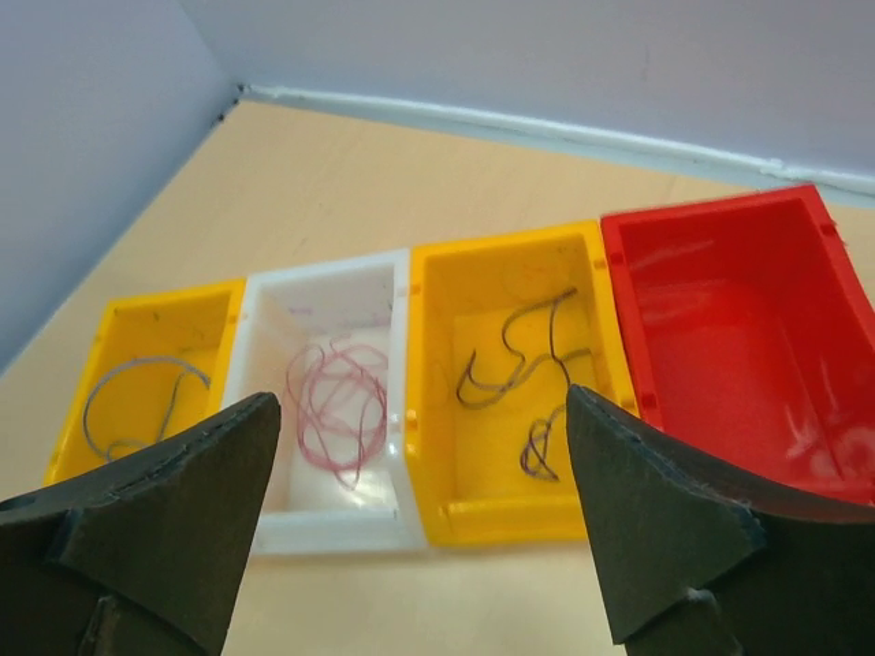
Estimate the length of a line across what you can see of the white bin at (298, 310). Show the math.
True size ≈ 18.4 cm
Edges: (312, 265), (329, 552)
Size in the image = √((329 - 312)² + (552 - 265)²) = 288 px
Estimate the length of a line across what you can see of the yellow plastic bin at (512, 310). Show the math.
True size ≈ 17.8 cm
Edges: (491, 238), (537, 538)
Size in the image = √((537 - 491)² + (538 - 238)²) = 304 px
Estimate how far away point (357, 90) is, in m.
0.587
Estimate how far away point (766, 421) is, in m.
0.319
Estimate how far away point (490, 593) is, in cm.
31.3
